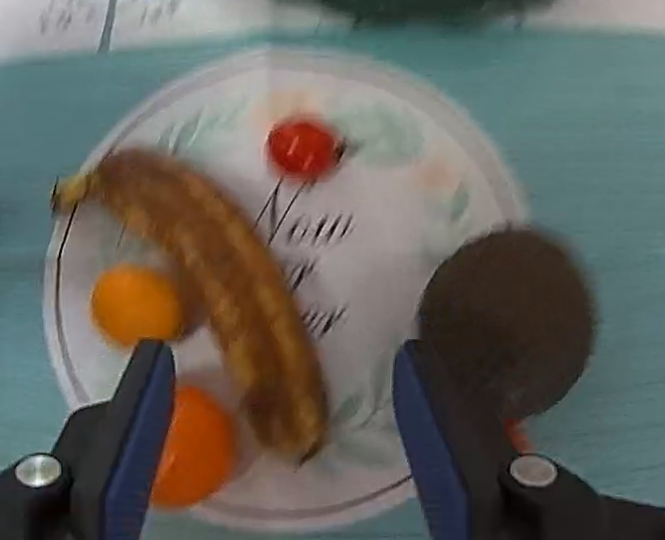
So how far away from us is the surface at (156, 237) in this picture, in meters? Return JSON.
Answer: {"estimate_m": 0.219}
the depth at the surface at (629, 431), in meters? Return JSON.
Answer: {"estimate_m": 0.215}
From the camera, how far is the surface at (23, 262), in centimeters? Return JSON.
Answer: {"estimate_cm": 24.7}
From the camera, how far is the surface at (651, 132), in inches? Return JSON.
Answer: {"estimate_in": 9.8}
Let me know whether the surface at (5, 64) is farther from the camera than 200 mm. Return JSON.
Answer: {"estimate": true}
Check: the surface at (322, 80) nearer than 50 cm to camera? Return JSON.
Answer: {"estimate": true}
